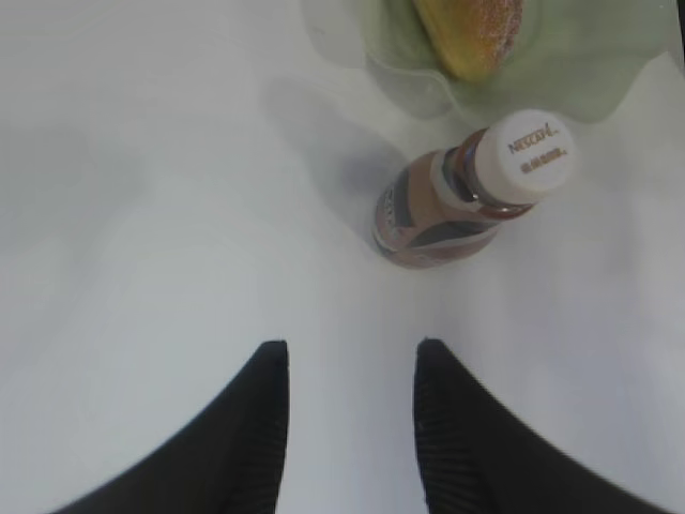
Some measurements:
The point at (x=675, y=187) is at a depth of 15 inches.
The point at (x=413, y=145) is at a depth of 14 inches.
The point at (x=490, y=477) is at a depth of 3 inches.
The point at (x=107, y=72) is at a depth of 13 inches.
The point at (x=91, y=296) is at a depth of 12 inches.
The point at (x=166, y=403) is at a depth of 12 inches.
From where the picture was taken, the point at (x=267, y=53) is about 14 inches away.
The distance separating the point at (x=675, y=187) and the point at (x=166, y=403) is roughly 15 inches.
